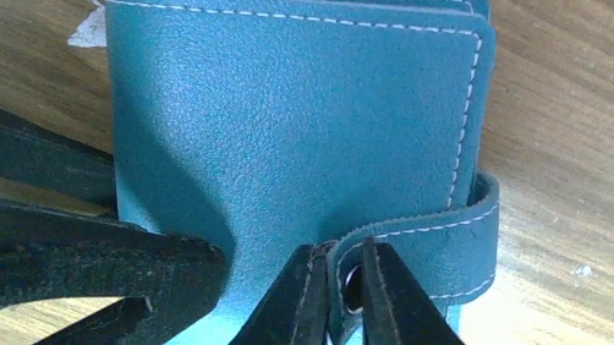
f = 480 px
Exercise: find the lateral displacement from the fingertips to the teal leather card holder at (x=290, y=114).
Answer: left 10 mm
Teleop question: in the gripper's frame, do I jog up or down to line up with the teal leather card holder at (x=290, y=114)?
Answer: up
